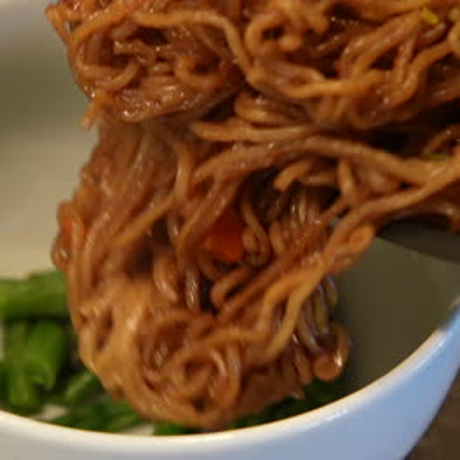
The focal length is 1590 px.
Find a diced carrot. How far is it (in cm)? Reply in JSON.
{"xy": [227, 237], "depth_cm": 33.0}
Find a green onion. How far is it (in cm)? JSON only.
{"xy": [28, 297], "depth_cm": 40.3}
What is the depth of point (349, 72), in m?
0.306
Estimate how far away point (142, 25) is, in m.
0.323
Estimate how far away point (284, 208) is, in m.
0.328
